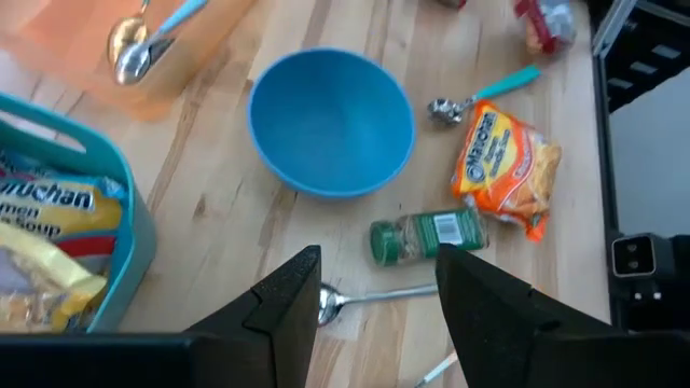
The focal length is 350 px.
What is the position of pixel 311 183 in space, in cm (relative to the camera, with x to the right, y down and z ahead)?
(-3.7, -1.3, 34.7)

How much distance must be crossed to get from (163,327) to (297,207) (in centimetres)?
15.5

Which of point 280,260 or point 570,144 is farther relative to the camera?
point 570,144

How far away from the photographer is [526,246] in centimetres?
38.5

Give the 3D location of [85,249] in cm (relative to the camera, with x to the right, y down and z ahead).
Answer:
(-19.5, 3.9, 25.6)

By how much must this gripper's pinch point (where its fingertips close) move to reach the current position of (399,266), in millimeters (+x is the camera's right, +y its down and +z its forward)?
(41, 51, 240)

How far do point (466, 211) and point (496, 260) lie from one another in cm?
7.7

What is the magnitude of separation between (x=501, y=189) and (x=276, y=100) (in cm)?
24.3

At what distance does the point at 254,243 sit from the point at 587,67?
52.4 centimetres

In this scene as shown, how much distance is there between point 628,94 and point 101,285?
2.898 feet

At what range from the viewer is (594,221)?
1.362 ft

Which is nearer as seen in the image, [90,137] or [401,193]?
[90,137]

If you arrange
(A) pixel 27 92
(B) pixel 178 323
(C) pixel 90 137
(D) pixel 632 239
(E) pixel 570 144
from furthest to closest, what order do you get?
(E) pixel 570 144
(D) pixel 632 239
(A) pixel 27 92
(B) pixel 178 323
(C) pixel 90 137

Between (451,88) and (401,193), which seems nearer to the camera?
(401,193)

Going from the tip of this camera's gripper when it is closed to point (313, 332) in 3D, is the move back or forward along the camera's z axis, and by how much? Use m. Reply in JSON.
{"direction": "back", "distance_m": 0.020}

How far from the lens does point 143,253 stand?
0.866 ft

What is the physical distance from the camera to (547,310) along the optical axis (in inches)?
2.54

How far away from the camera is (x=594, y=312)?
37.6 cm

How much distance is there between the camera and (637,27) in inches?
22.35

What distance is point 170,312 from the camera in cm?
29.6

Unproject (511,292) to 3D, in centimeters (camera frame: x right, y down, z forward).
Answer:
(3.4, 2.0, 7.2)

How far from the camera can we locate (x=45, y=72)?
13.40 inches

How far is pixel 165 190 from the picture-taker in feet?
1.076

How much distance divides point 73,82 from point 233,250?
22.7 centimetres

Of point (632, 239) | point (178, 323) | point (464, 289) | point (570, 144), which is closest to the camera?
point (464, 289)

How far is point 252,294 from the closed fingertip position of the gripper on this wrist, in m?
0.048

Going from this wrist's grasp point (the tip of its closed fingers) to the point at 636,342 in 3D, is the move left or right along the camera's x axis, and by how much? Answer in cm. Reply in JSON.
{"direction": "right", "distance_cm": 2.4}
